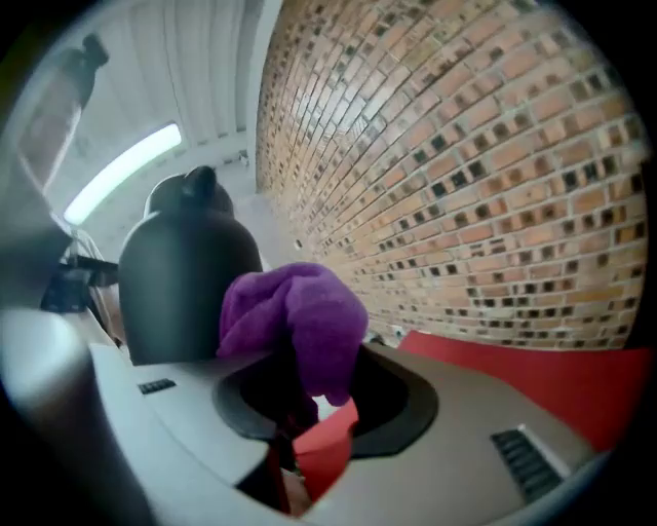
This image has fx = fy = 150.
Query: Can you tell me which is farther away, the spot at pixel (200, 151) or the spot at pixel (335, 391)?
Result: The spot at pixel (200, 151)
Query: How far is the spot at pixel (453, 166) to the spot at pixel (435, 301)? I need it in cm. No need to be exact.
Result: 61 cm
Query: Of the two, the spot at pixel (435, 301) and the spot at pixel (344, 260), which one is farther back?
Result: The spot at pixel (344, 260)
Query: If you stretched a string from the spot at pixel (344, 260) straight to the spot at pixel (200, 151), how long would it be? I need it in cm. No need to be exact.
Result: 204 cm
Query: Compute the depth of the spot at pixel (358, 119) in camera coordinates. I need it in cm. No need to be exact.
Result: 48 cm
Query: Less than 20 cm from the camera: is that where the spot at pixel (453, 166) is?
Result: Nope
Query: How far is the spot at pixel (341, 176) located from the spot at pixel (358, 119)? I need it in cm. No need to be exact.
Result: 29 cm
